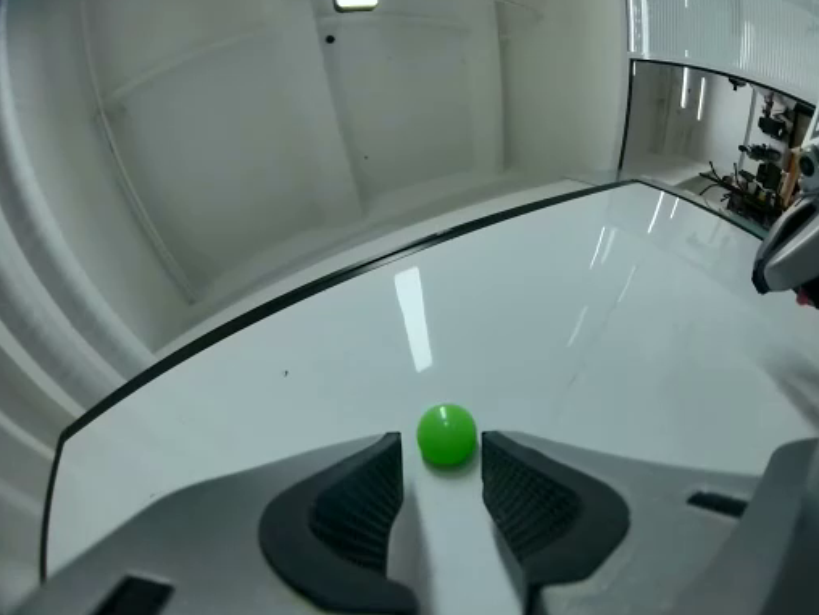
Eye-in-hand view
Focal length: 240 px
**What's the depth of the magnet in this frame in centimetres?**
About 11.2 cm.

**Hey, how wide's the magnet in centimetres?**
Just about 2.9 cm.

